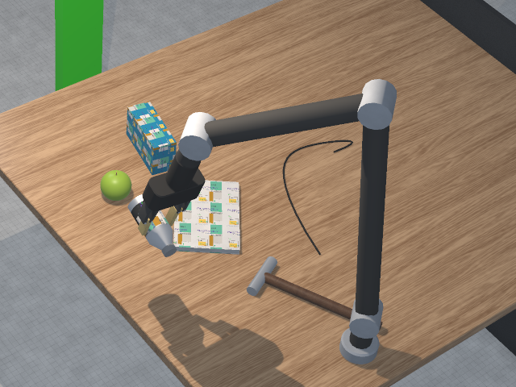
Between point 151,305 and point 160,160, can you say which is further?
point 160,160

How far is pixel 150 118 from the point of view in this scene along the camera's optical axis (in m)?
3.33

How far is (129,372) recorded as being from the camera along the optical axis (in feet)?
13.28

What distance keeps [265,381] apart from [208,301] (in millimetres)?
252

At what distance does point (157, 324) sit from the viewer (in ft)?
9.80

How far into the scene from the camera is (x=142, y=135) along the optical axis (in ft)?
10.85

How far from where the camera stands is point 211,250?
3.15 metres

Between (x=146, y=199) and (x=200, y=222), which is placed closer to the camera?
(x=146, y=199)

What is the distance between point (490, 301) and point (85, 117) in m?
1.12

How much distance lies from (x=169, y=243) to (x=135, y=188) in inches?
19.06

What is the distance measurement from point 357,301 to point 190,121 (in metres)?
0.57

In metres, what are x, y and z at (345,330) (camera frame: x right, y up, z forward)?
(0.194, -0.304, 2.988)

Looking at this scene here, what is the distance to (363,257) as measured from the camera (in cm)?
275.9

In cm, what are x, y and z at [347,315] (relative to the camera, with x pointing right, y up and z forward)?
(20.1, -27.5, 304.0)

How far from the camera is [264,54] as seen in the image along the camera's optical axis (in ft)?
12.13

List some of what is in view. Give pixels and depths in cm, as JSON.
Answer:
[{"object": "bottle", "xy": [156, 230], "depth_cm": 282.1}, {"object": "hammer", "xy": [294, 289], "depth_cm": 307.1}]

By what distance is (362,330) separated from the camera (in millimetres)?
2893

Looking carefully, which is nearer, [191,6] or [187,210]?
[187,210]
